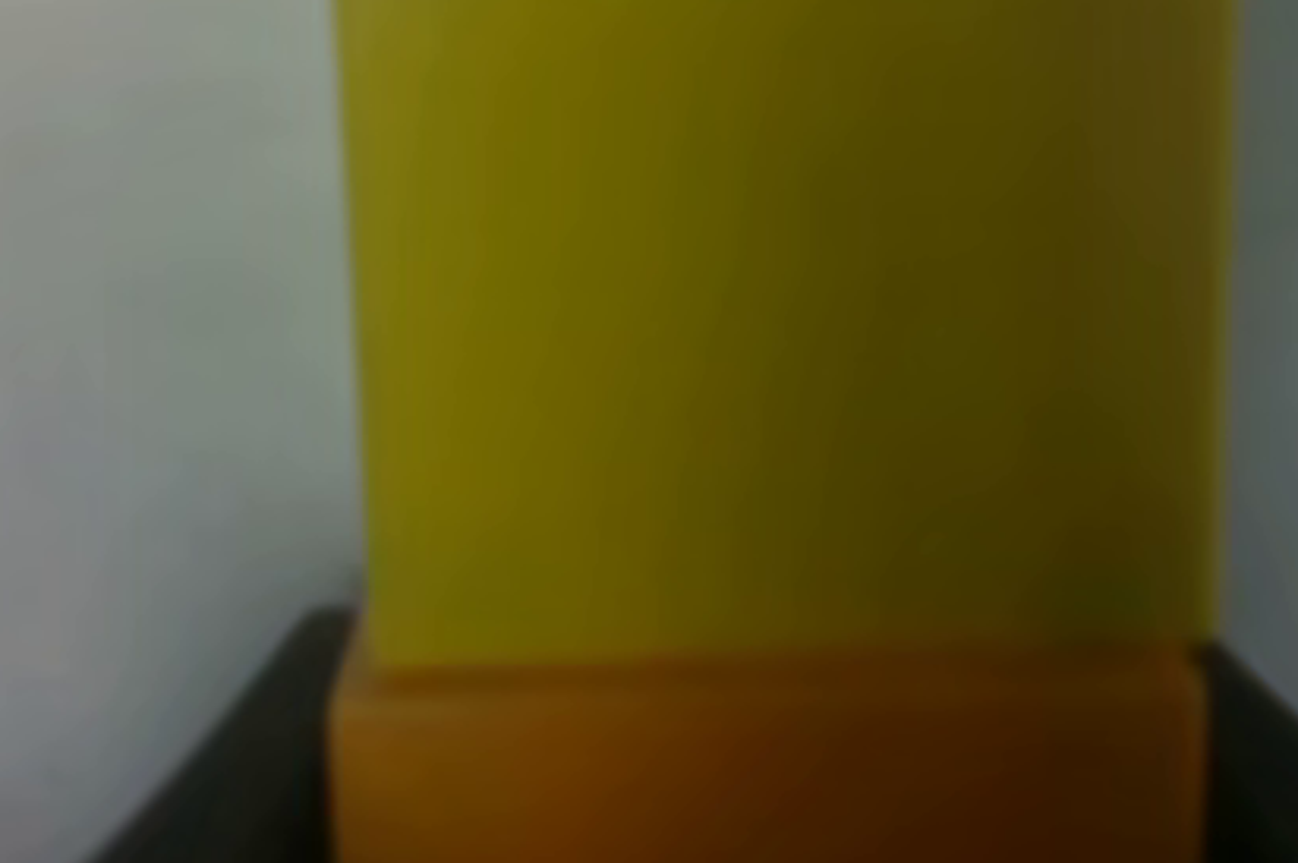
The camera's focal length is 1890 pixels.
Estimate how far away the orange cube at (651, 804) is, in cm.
9.5
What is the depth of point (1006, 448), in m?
0.099
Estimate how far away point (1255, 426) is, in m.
0.131
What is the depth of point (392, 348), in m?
0.096
